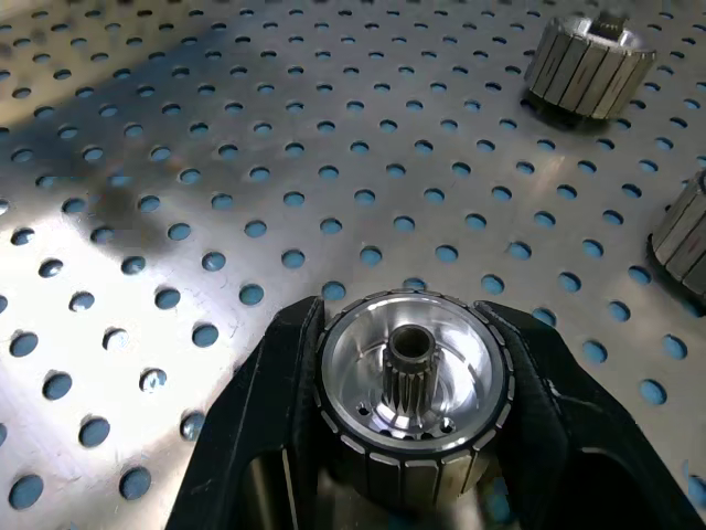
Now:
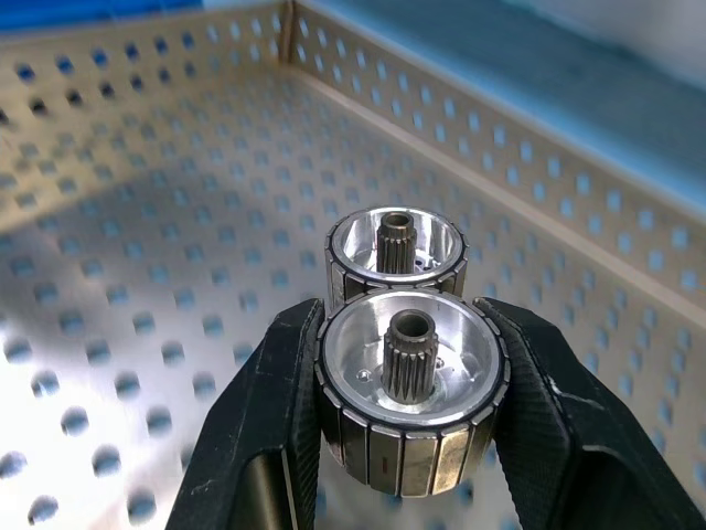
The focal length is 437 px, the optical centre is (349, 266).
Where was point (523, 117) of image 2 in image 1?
out of view
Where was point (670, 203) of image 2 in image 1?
out of view
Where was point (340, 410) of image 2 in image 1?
on the gripper
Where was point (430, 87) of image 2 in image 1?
out of view
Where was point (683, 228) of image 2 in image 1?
out of view
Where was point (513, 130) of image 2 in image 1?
out of view
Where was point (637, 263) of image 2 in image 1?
out of view
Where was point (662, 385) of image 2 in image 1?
out of view
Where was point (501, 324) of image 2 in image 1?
on the gripper
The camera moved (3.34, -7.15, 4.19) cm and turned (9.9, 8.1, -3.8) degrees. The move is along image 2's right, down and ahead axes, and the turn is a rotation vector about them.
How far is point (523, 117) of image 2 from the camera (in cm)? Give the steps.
Same point in image 1: out of view, so can't triangulate
Depth by eye ≈ 21.4 cm
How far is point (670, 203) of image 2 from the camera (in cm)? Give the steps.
Same point in image 1: out of view, so can't triangulate
Depth by eye ≈ 19.5 cm
